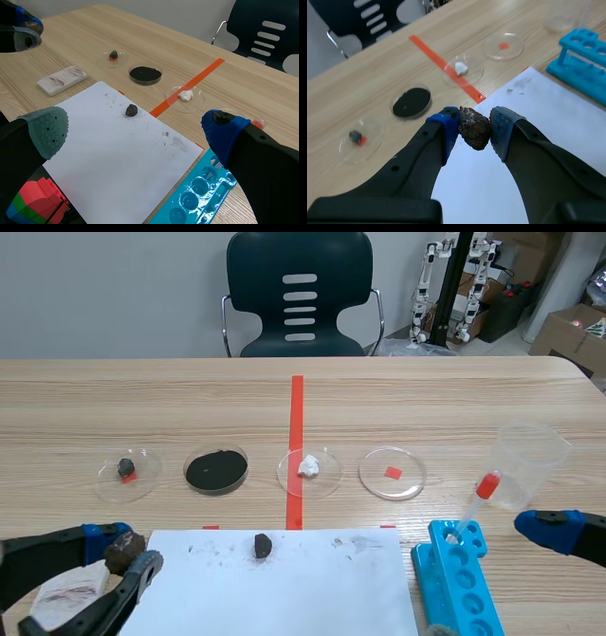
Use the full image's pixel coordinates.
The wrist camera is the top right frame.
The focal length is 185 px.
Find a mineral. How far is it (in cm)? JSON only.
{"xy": [473, 134], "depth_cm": 13.4}
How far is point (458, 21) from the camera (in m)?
0.523
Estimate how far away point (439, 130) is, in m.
0.109
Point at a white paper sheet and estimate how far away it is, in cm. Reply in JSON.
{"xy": [549, 121], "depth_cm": 30.3}
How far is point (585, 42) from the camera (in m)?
0.289
